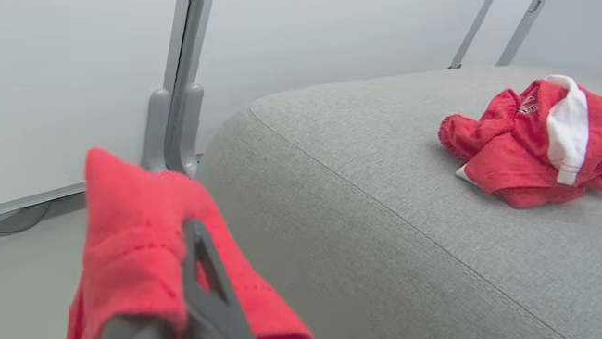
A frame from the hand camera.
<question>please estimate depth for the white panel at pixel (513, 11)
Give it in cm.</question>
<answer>The white panel at pixel (513, 11) sits about 149.8 centimetres away.</answer>
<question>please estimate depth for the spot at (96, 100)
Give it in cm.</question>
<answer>The spot at (96, 100) sits about 68.1 centimetres away.</answer>
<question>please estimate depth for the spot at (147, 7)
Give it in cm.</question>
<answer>The spot at (147, 7) sits about 67.0 centimetres away.</answer>
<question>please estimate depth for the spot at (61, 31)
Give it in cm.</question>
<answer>The spot at (61, 31) sits about 57.9 centimetres away.</answer>
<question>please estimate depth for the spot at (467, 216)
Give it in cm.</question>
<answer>The spot at (467, 216) sits about 44.8 centimetres away.</answer>
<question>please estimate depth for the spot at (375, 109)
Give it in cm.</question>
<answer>The spot at (375, 109) sits about 59.3 centimetres away.</answer>
